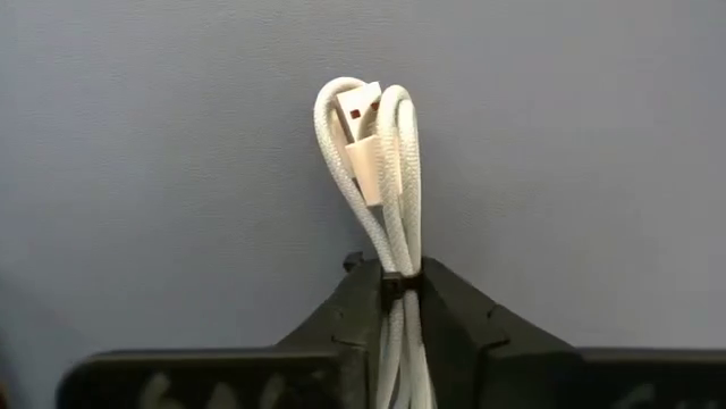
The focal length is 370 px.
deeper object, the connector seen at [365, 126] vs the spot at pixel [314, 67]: the spot at pixel [314, 67]
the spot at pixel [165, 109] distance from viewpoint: 13.6 cm
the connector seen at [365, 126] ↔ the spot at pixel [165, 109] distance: 8.2 cm
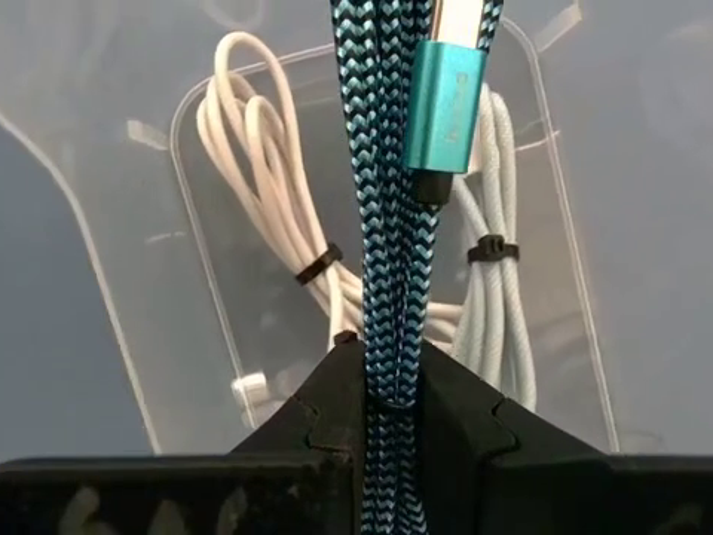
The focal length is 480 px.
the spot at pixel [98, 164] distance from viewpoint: 16.8 cm
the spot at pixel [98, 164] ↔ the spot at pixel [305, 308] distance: 9.0 cm
